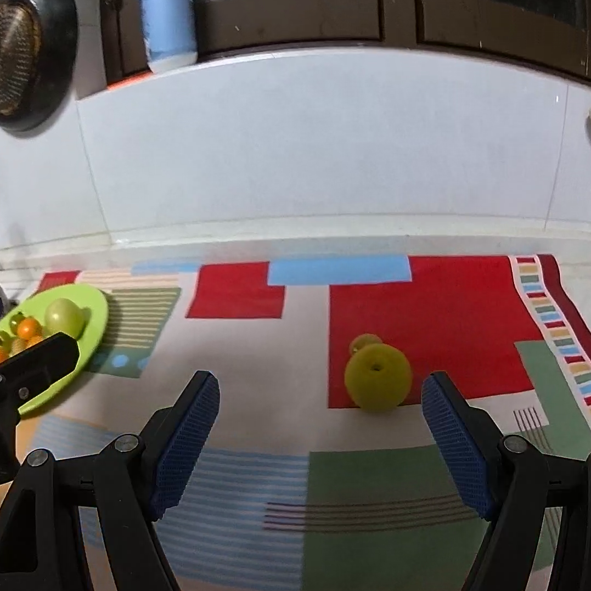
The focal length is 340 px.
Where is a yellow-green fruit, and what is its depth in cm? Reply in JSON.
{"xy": [377, 378], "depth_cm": 22.0}
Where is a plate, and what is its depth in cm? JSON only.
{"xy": [88, 297], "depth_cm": 35.0}
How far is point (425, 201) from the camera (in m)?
0.37
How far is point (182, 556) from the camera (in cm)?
14.7
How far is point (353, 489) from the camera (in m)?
0.19
